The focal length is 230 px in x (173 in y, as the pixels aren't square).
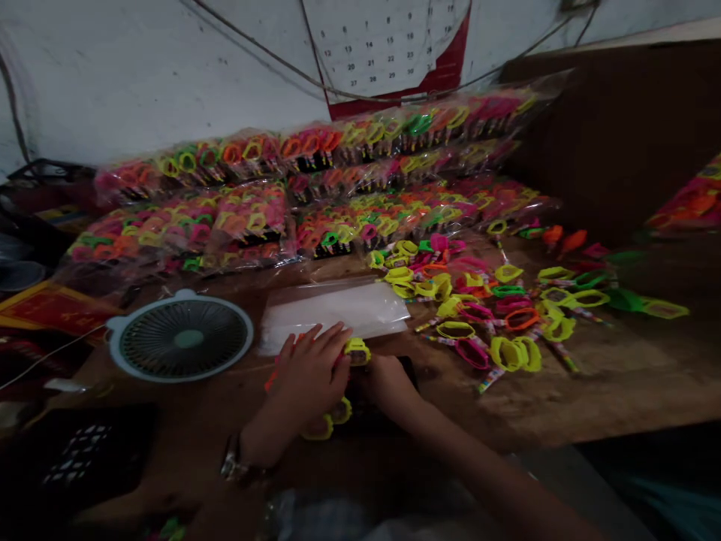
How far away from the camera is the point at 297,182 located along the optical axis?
0.627 m

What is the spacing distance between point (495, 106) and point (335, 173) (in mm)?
414

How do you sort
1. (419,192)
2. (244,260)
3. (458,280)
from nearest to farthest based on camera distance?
(458,280), (244,260), (419,192)

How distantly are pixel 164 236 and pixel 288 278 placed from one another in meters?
0.263

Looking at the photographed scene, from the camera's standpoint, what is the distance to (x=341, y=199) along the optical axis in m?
0.666

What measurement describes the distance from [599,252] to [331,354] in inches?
23.32

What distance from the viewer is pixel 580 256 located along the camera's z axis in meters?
0.494

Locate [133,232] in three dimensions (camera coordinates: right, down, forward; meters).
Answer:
(-0.479, -0.108, 0.480)

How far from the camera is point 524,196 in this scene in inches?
22.24

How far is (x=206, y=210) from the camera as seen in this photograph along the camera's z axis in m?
0.490

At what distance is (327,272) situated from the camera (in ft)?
1.915

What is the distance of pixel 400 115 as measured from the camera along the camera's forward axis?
0.526 m

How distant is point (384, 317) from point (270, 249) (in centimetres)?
33.9

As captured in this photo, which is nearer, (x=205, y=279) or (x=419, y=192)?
(x=205, y=279)

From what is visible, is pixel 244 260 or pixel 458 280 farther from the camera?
pixel 244 260

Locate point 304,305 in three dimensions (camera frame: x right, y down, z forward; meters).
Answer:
(-0.123, 0.102, 0.512)

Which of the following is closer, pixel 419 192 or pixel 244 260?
pixel 244 260

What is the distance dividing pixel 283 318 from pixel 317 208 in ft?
1.379

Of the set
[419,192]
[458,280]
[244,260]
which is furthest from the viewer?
[419,192]

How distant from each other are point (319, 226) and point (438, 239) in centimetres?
29.2

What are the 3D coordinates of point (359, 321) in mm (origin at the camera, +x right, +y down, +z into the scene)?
(-2, 130, 454)

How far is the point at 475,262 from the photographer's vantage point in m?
0.470

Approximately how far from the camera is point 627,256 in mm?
483
